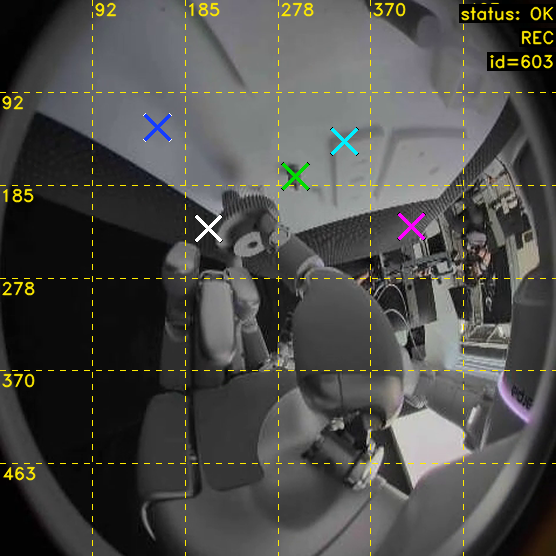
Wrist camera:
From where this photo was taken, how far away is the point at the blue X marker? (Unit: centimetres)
8cm

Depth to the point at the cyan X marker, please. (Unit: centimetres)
12cm

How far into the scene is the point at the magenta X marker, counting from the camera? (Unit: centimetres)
33cm

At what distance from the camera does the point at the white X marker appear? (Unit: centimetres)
24cm

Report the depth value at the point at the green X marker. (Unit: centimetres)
15cm

